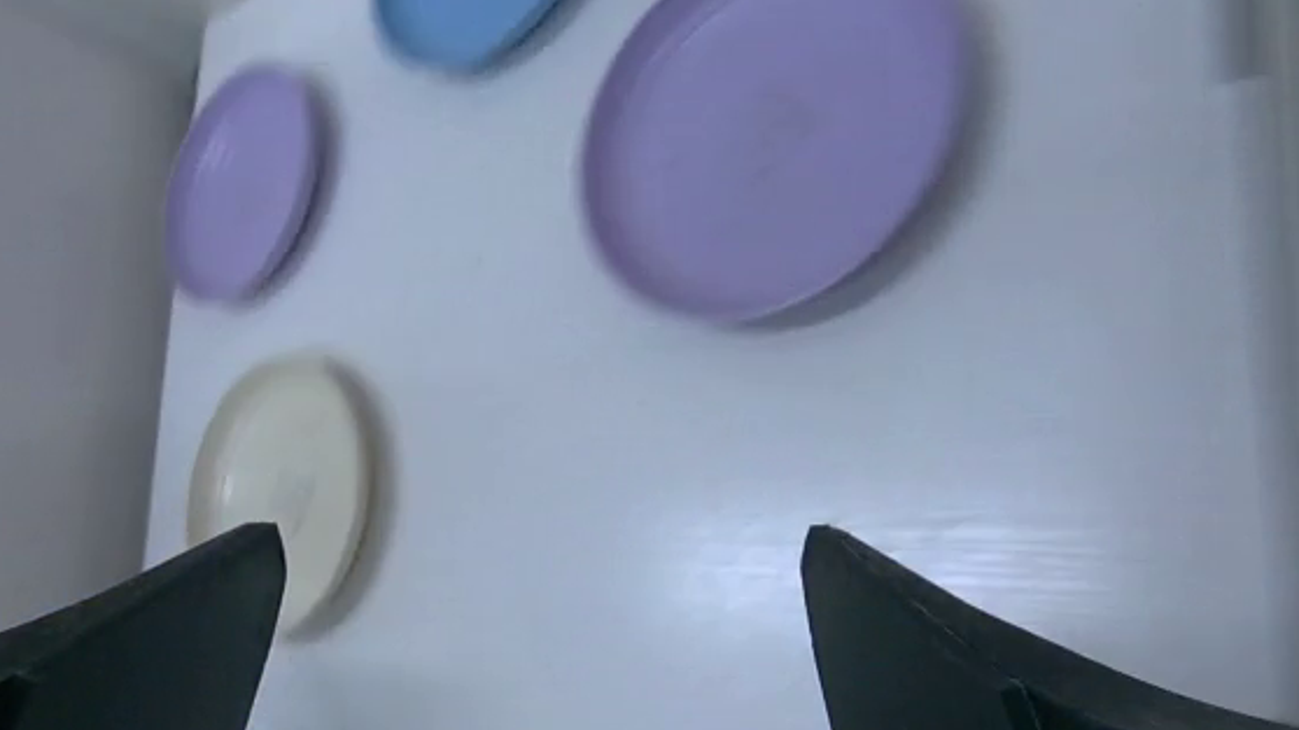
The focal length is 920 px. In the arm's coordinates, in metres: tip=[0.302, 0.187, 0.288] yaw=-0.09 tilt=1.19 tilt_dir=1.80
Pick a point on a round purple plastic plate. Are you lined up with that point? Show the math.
Round purple plastic plate: at (777, 117)
Where the gripper would land if lowered vertically: (999, 595)
Gap right in the image ≈ -0.078 m
Gap up in the image ≈ 0.232 m
Image right, in the arm's axes = (cos(yaw), sin(yaw)) = (cos(-0.09), sin(-0.09)) = (0.996, -0.090)
Image up, in the arm's axes = (-sin(yaw), cos(yaw)) = (0.090, 0.996)
Move = gap right · image right + gap up · image up = -0.078 · (0.996, -0.090) + 0.232 · (0.090, 0.996) = (-0.057, 0.238) m
Goal = tip + move = (0.302, 0.187) + (-0.057, 0.238) = (0.245, 0.425) m
Length of the move = √((-0.057)² + 0.238²) = 0.245 m
Lined up (within 0.02 m)? 0.245 ≥ 0.02, so no
